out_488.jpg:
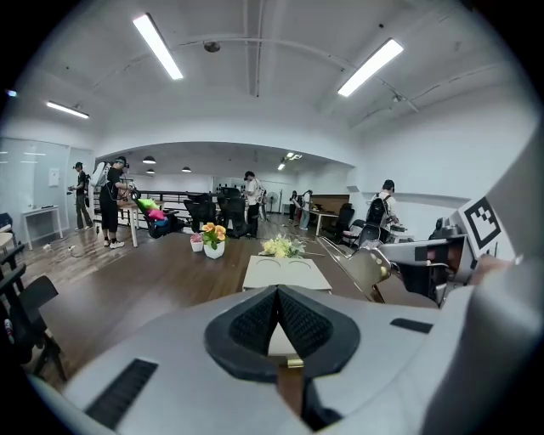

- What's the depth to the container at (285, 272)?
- Around 37 centimeters.
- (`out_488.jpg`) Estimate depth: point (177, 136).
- Around 221 centimeters.
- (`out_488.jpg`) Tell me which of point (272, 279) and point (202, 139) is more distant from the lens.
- Point (202, 139).
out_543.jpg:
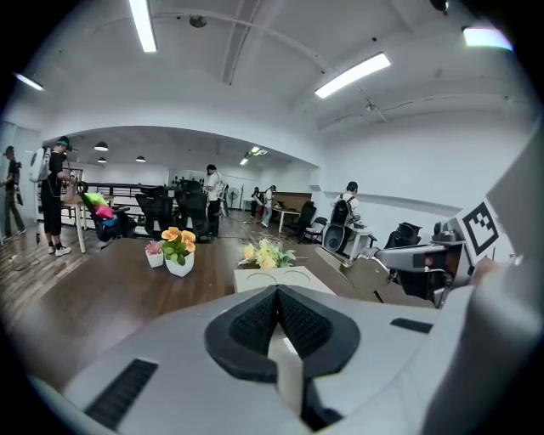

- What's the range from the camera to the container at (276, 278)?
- Around 34 centimeters.
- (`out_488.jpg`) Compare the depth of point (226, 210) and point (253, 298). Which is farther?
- Point (226, 210).
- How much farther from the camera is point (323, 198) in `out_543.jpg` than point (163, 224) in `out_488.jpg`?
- 158 centimeters.
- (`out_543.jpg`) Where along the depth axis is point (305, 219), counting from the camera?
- Around 338 centimeters.
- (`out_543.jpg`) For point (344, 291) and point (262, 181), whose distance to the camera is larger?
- Point (262, 181).
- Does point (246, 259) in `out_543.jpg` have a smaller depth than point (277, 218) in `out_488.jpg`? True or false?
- True.
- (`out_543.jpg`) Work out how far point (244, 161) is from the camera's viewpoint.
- Around 472 centimeters.
